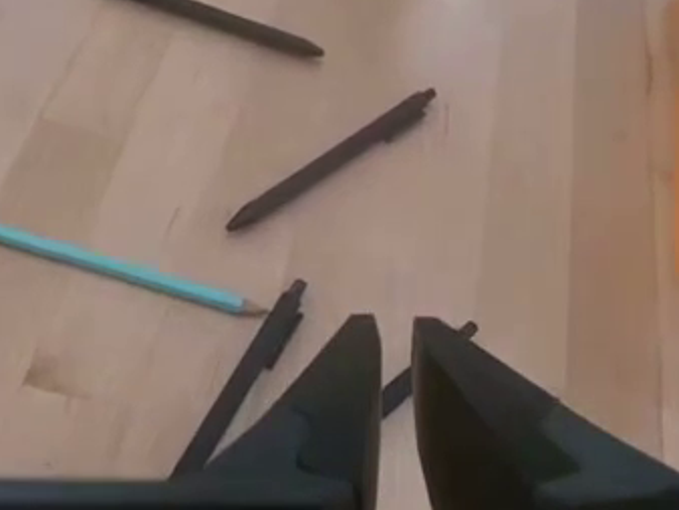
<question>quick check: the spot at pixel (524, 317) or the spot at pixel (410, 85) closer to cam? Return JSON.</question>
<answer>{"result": "spot at pixel (524, 317)"}</answer>
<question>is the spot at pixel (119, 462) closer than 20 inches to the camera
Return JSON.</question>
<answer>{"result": true}</answer>
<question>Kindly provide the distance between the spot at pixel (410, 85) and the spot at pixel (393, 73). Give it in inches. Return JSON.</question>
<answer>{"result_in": 0.5}</answer>
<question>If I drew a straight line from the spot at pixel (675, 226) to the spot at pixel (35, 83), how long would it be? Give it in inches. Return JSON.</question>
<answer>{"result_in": 14.0}</answer>
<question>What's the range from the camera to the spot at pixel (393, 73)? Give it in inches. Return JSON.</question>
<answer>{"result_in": 15.0}</answer>
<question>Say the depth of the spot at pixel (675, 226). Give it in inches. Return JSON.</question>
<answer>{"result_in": 14.5}</answer>
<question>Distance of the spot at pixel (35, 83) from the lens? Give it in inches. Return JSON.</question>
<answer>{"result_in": 13.1}</answer>
